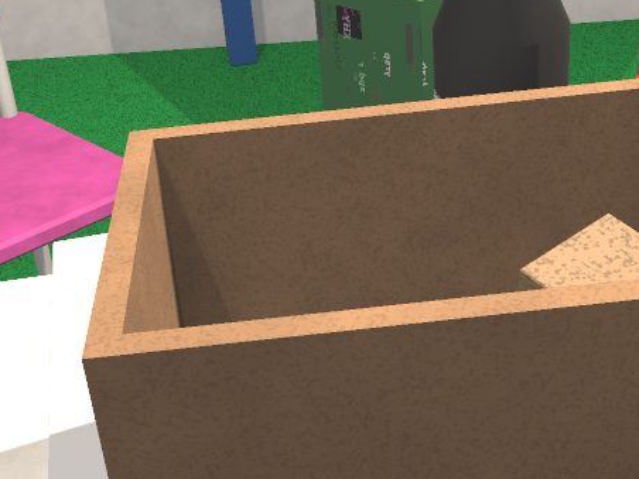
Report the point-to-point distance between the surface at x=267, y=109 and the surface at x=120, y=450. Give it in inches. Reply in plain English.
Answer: My estimate is 100.4 inches.
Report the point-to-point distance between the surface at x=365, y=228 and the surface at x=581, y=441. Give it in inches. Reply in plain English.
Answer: My estimate is 7.8 inches.
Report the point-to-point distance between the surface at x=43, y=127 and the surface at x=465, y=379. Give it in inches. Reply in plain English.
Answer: My estimate is 56.4 inches.
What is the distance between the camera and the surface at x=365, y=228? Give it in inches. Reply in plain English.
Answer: 22.7 inches or so.
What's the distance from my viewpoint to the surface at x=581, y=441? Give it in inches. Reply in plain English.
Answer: About 16.3 inches from the camera.
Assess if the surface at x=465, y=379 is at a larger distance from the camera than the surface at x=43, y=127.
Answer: no
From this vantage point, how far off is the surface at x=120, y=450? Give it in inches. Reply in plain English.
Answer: Maybe 15.8 inches.
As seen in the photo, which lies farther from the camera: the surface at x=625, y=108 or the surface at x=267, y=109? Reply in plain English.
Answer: The farther one is the surface at x=267, y=109.
